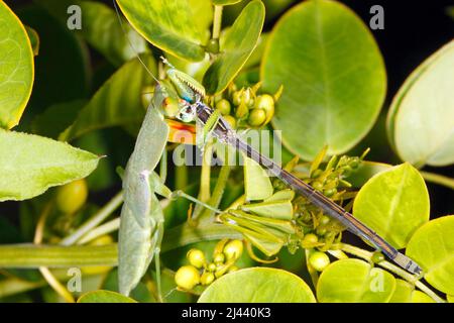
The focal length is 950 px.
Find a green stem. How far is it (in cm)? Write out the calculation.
Position in the image: (392, 270)
Endpoints: (341, 243), (444, 301)
Apparent span = sqrt((444 - 341)**2 + (301 - 243)**2) = 118 px
Actual span ~ 2.2 cm
Depth = focal length * actual span / apparent span = 950 * 2.2 / 118 = 17.7 cm
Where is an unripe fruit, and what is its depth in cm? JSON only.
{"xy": [72, 196], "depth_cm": 22.0}
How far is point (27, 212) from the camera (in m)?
0.23
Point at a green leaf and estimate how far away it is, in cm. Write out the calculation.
Position in the image: (258, 288)
Endpoints: (202, 293), (308, 287)
Apparent span = sqrt((308 - 202)**2 + (293 - 287)**2) = 106 px
Actual span ~ 2.0 cm
Depth = focal length * actual span / apparent span = 950 * 2.0 / 106 = 17.9 cm
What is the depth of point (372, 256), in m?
0.18
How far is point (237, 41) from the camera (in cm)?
17.7
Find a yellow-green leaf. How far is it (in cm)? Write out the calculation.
Position in the image: (393, 204)
Endpoints: (381, 235), (409, 164)
Apparent span = sqrt((409 - 381)**2 + (235 - 164)**2) = 76 px
Actual span ~ 1.4 cm
Depth = focal length * actual span / apparent span = 950 * 1.4 / 76 = 17.5 cm
